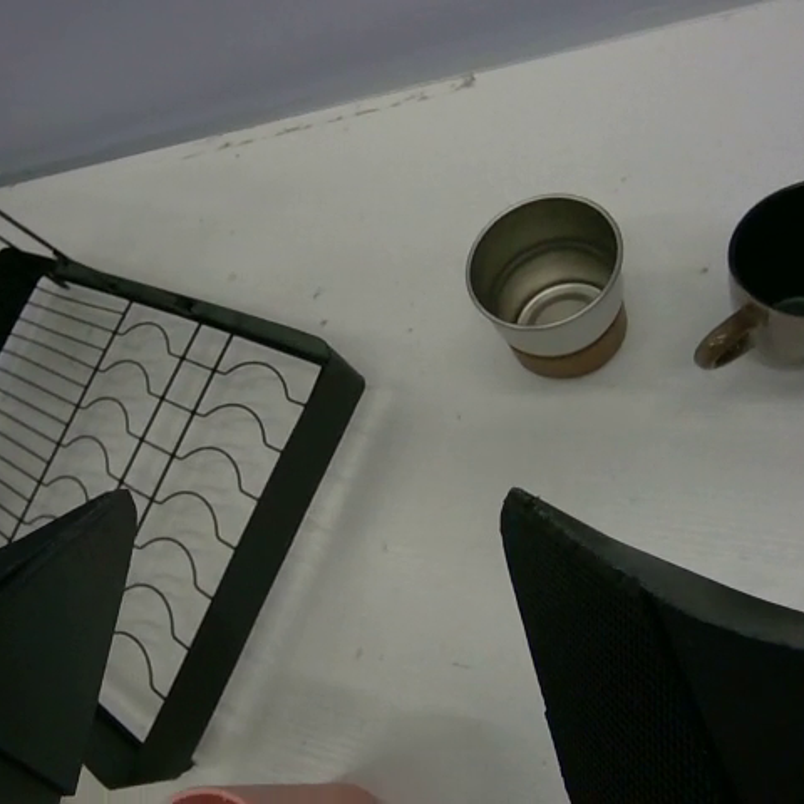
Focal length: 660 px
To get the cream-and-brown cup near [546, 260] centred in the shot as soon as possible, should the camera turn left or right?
right

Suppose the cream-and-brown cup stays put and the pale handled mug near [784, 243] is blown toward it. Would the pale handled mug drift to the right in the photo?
no

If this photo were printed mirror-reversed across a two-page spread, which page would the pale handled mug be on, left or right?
left

